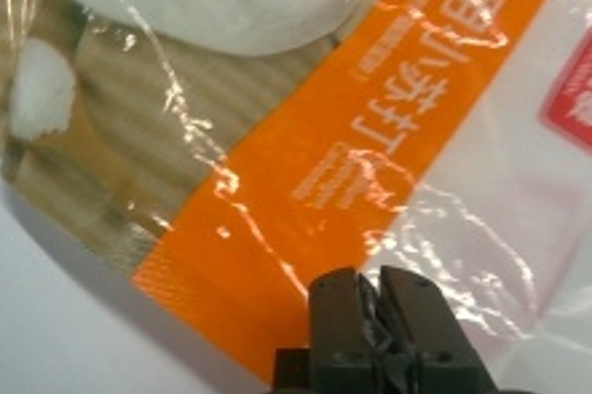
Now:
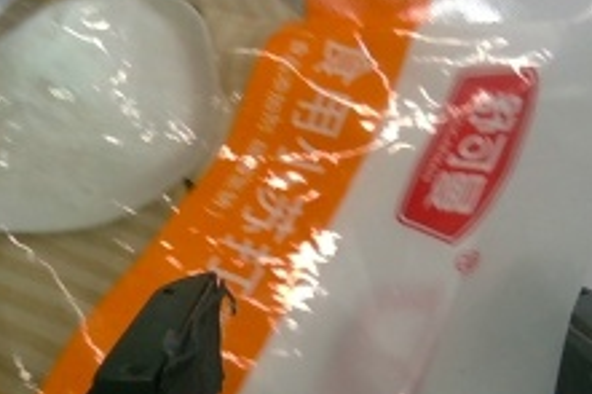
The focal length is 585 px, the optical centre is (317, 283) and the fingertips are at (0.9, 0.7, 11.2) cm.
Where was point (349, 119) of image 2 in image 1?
[497, 20]
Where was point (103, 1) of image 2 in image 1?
out of view
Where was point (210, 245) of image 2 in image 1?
[354, 102]
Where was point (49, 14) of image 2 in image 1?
out of view
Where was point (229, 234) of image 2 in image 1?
[372, 97]
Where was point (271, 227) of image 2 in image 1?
[413, 99]
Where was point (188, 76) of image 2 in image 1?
out of view
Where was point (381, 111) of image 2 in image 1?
[528, 21]
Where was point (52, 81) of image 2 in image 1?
out of view
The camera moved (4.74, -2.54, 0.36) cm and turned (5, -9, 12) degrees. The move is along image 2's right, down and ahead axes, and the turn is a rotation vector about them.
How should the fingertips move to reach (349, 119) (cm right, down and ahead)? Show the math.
Match in image 1: (497, 20)
Lens distortion: small
Corrected for the turn = (497, 20) rotated by (-5, 9, -12) degrees = (538, 25)
Disparity in x = 538 − 349 = 189 px
Pixels from centre = 538 − 317 = 221 px
Depth = (focal length × move right − pixels from centre × move ahead) ÷ disparity = (585 × 4.74 − 221 × 0.36) ÷ 189 = (2772.9 − 79.56) ÷ 189 = 2693.34 ÷ 189 = 14.3 cm
Right of the camera = (x − centre x) × depth ÷ focal length = (349 − 317) × 14.3 ÷ 585 = 0.8 cm
Down from the camera = (y − centre y) × depth ÷ focal length = (119 − 283) × 14.3 ÷ 585 = -4.0 cm
From the fingertips = (right, down, depth) − fingertips = (0.8, -4.0, 14.3) − (0.9, 0.7, 11.2) = (-0.1, -4.7, 3.1) cm
Between the fingers? no
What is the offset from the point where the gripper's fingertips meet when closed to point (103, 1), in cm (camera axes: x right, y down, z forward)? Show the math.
Match in image 1: out of view, so can't triangulate
Estimated depth ≈ 16.6 cm
Right of the camera ≈ -6.2 cm
Down from the camera ≈ -8.1 cm
From the fingertips = (right, down, depth) − fingertips = (-6.2, -8.1, 16.6) − (0.9, 0.7, 11.2) = (-7.1, -8.8, 5.4) cm
Between the fingers? no
